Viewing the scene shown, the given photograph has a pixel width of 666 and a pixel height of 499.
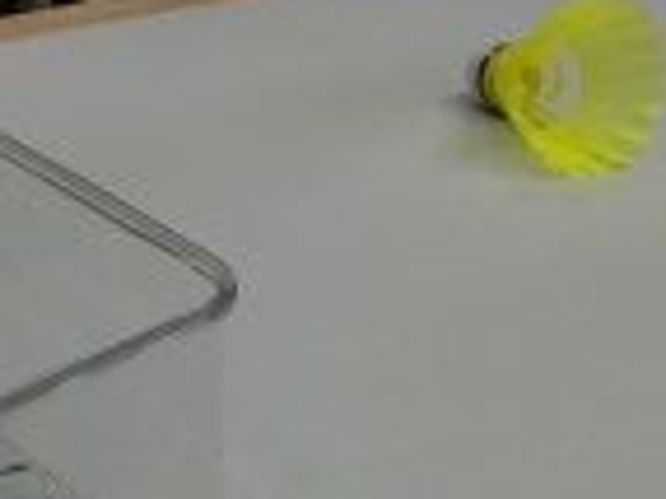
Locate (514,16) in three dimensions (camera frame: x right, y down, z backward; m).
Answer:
(0.095, -0.120, -0.546)

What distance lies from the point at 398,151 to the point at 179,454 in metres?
0.254

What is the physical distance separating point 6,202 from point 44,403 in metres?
0.074

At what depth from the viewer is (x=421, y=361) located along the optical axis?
0.869 ft

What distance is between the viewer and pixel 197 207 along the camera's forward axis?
1.094 feet

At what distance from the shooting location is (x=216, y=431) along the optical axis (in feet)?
0.477

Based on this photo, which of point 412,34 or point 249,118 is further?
point 412,34

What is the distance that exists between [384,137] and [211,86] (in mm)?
85

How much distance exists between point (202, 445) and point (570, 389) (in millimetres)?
140

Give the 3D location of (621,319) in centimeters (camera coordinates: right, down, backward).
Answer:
(8.3, 2.0, -29.1)

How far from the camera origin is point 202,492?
15.0 centimetres

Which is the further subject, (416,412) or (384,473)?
(416,412)

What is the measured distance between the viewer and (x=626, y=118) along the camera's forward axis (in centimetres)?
38.8

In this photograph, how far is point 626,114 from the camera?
38.9 cm

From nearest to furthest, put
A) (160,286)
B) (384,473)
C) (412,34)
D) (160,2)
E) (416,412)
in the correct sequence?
(160,286)
(384,473)
(416,412)
(412,34)
(160,2)

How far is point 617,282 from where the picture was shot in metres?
0.310

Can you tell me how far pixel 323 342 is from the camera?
0.883 ft
